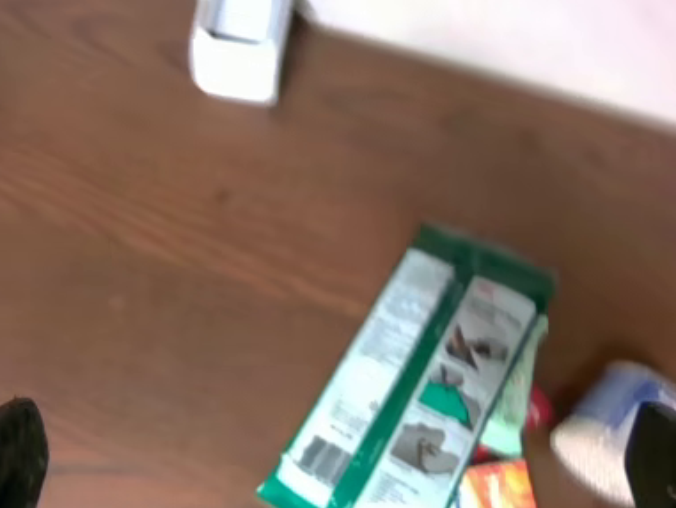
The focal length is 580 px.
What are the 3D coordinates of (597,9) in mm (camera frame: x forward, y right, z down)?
(576, 261, -246)

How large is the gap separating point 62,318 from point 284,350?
202 millimetres

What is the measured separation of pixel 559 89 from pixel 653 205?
0.562 feet

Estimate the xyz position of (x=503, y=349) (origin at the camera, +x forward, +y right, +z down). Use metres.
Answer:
(0.498, 0.142, 0.081)

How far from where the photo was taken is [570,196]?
0.618 meters

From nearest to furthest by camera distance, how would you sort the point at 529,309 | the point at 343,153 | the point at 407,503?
the point at 407,503, the point at 529,309, the point at 343,153

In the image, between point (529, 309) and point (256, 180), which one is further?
point (256, 180)

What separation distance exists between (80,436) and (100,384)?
0.143ft

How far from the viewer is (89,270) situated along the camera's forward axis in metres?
0.537

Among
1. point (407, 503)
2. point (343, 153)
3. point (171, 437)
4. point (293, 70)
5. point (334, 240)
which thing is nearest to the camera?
point (407, 503)

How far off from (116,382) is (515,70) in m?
0.546

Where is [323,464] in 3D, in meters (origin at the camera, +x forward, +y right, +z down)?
(0.466, -0.012, 0.169)

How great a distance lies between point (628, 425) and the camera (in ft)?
1.438

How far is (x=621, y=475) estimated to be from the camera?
43.7 centimetres

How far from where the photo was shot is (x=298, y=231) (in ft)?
1.881

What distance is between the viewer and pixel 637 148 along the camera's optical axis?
65.3 cm

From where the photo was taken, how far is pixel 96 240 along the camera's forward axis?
0.550m

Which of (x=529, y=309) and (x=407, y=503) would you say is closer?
(x=407, y=503)

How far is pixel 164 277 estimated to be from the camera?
0.540 metres

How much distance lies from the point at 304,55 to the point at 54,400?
0.452 meters

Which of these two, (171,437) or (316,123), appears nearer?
(171,437)

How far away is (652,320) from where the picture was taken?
562 mm

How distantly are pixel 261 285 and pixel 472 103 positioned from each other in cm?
32.7
